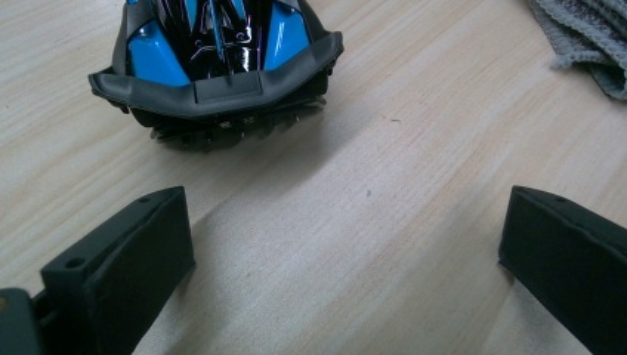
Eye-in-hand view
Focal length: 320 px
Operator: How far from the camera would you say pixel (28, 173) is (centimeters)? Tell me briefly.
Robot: Somewhere near 11.1 cm.
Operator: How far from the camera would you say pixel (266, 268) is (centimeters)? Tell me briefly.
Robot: Somewhere near 9.7 cm.
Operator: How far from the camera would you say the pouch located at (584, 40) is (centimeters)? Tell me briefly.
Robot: Somewhere near 13.8 cm.
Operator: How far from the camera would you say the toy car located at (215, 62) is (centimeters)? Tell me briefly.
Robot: Somewhere near 9.8 cm.
